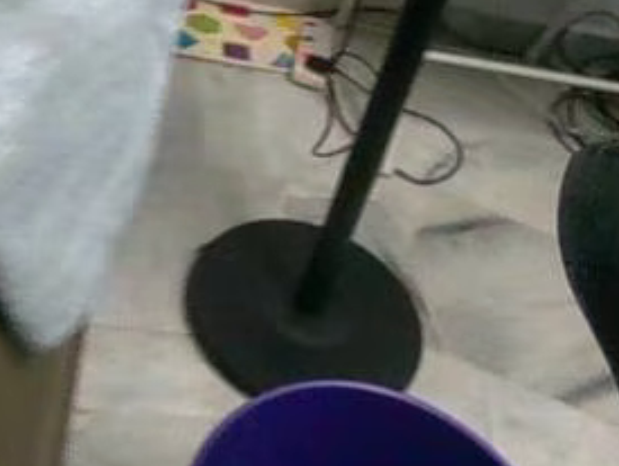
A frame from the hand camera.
In this image, the depth of the surface at (338, 386) is roughly 69.0 cm.
The distance from the surface at (469, 293) to the surface at (446, 316) is 6.2 cm.
Of the surface at (604, 237) and the surface at (3, 251), the shallower in depth is the surface at (604, 237).
Seen from the camera, the surface at (28, 48) lies at a depth of 21.5 cm.
distance from the surface at (604, 237) to the surface at (28, 48) is roughly 15.9 cm
In the real scene, the surface at (178, 239) and the surface at (338, 386) are separated by 49.5 cm, point to point.
From where the picture was taken, the surface at (446, 316) is about 119.9 cm away.
The depth of the surface at (469, 293) is 124.3 cm.
